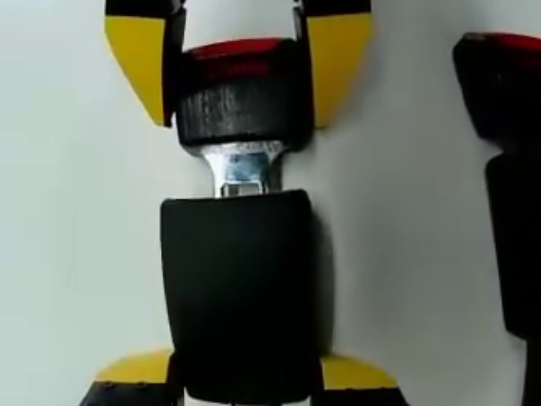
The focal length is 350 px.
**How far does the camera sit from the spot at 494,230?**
12 centimetres

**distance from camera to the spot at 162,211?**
11 centimetres

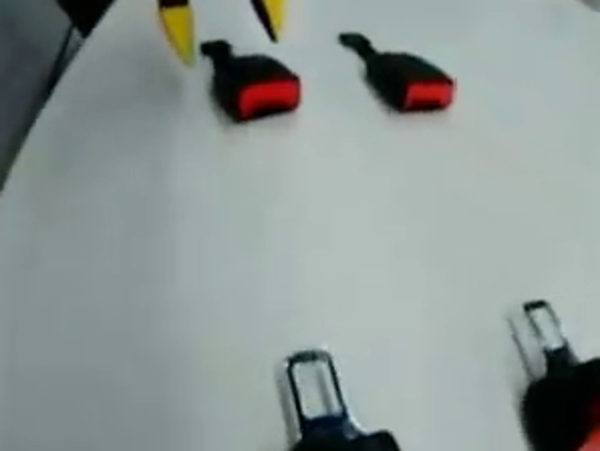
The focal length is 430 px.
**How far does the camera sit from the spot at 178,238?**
23 centimetres

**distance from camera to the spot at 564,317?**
21 centimetres

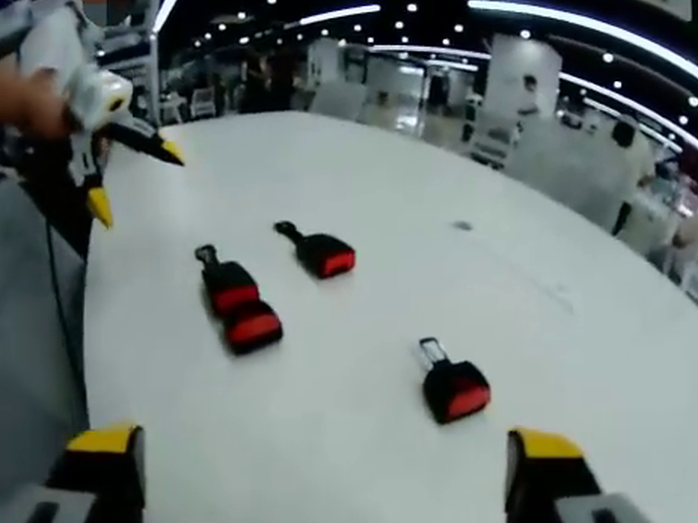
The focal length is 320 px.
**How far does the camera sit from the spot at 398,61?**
484 centimetres

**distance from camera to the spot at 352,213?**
55 centimetres

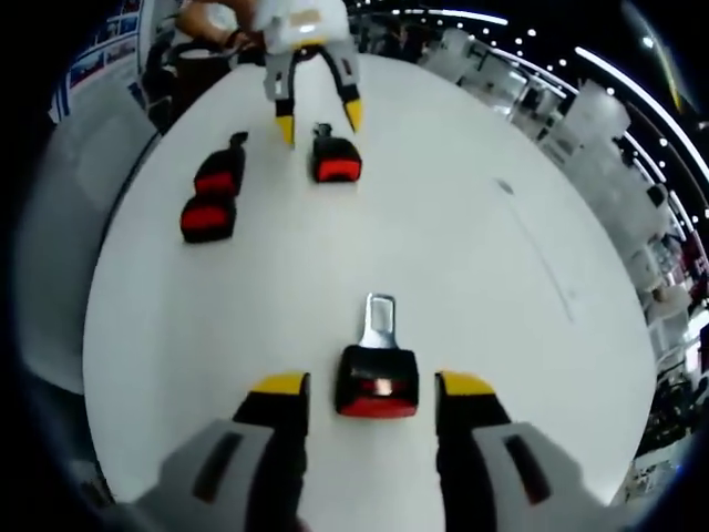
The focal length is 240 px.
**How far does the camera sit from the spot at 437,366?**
17 centimetres

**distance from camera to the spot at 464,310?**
20 centimetres

